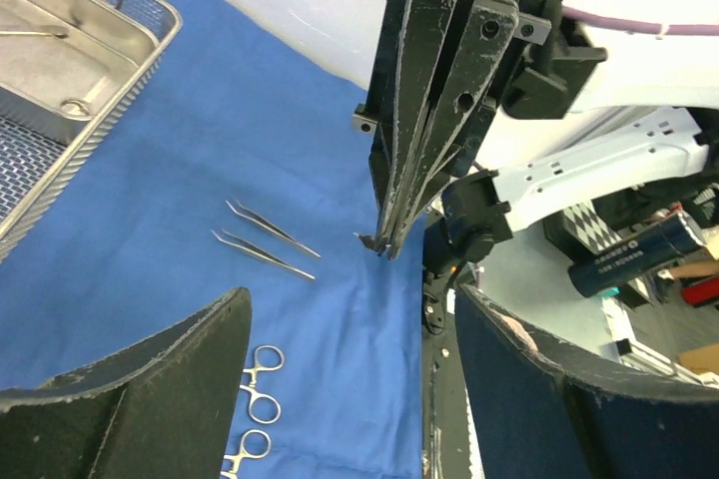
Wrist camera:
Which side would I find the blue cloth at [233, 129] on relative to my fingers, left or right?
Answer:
left
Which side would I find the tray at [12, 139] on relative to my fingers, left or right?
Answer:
left
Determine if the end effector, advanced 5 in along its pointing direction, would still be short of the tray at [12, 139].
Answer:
yep
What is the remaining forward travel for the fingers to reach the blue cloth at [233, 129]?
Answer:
351 mm
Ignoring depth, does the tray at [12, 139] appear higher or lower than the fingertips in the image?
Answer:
higher
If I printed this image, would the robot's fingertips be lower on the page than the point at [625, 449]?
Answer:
nope
